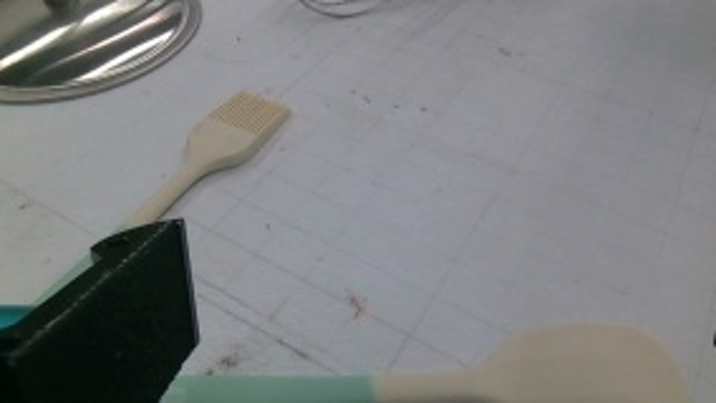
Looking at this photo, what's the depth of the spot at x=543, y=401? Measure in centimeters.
Roughly 17.7cm from the viewpoint.
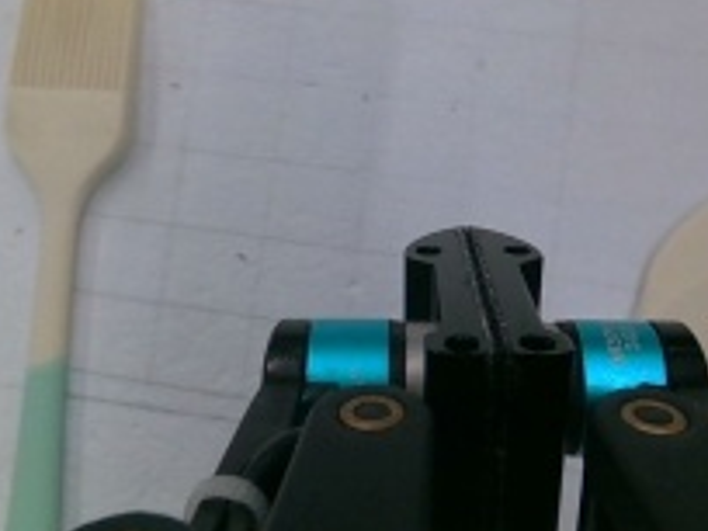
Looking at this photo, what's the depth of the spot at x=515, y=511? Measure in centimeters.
Roughly 7.6cm from the viewpoint.
